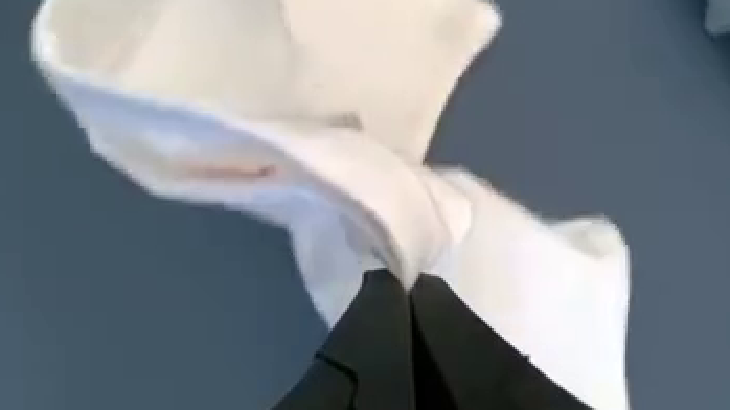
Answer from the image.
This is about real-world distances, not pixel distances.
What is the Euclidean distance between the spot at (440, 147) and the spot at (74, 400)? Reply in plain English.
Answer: The spot at (74, 400) lies at a distance from the spot at (440, 147) of about 19.3 cm.
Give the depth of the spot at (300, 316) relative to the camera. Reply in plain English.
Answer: Looking through the camera, the spot at (300, 316) is about 27.3 cm away.
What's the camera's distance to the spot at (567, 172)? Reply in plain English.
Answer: The distance from the camera to the spot at (567, 172) is 34.6 cm.
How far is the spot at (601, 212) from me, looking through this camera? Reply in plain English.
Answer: Measured from the camera, the spot at (601, 212) is 34.4 cm away.
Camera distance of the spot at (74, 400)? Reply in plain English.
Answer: Along the camera's viewing axis, the spot at (74, 400) is 23.7 cm out.
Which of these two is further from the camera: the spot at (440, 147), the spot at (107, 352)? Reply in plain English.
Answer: Comparing the spot at (440, 147) with the spot at (107, 352), the object at greater depth is the spot at (440, 147).
